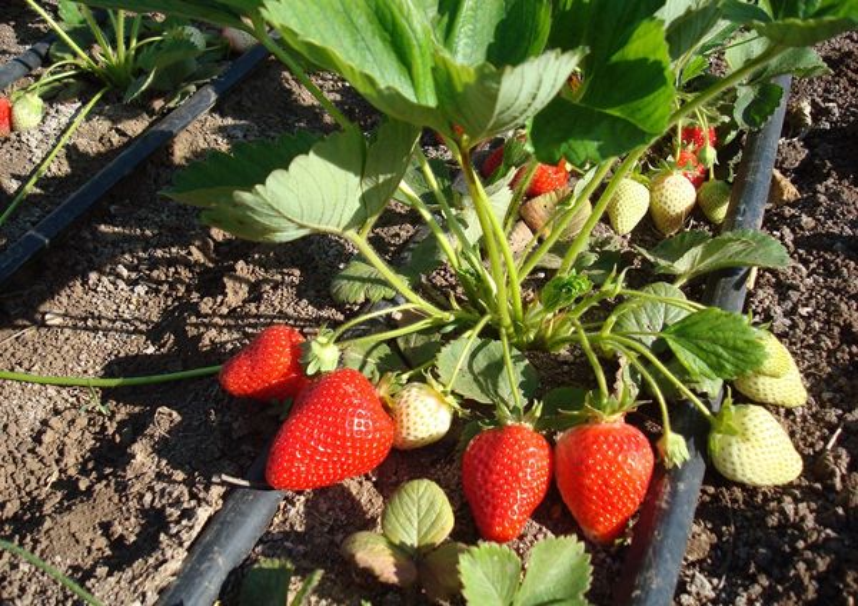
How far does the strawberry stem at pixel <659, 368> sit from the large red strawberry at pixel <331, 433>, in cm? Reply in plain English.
Straight-line distance, the large red strawberry at pixel <331, 433> to the strawberry stem at pixel <659, 368>: 12.7 cm.
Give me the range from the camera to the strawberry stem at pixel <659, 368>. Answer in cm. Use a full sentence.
From where the picture was taken, the strawberry stem at pixel <659, 368> is about 49.5 cm away.
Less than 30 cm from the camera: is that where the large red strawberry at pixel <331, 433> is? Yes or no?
no
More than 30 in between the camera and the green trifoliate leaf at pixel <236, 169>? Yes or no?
no
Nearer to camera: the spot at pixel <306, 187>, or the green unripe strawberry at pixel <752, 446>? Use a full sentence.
Of the spot at pixel <306, 187> and the green unripe strawberry at pixel <752, 446>, the one in front from the camera's view is the spot at pixel <306, 187>.
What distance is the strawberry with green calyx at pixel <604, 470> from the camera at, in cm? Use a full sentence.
The distance from the camera to the strawberry with green calyx at pixel <604, 470> is 46.9 cm.
